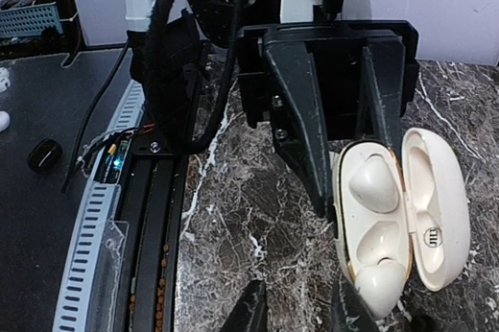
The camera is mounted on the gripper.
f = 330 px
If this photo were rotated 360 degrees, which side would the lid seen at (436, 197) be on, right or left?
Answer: right
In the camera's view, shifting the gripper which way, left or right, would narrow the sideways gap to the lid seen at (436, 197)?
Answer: right
